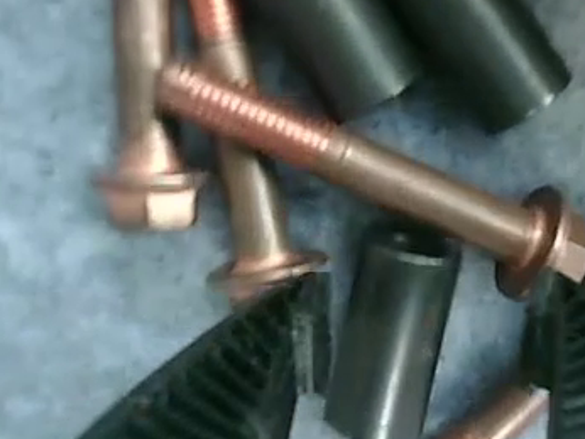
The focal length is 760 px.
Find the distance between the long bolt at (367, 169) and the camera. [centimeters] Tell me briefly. Looks like 12.0 cm.
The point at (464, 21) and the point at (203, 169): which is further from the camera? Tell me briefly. The point at (203, 169) is the farther one.
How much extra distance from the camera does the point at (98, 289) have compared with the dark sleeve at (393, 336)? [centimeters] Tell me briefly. 2.1 cm more distance.
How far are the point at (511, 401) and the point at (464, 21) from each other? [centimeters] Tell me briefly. Close to 6.9 cm.
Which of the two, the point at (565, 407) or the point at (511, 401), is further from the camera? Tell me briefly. Probably the point at (511, 401).
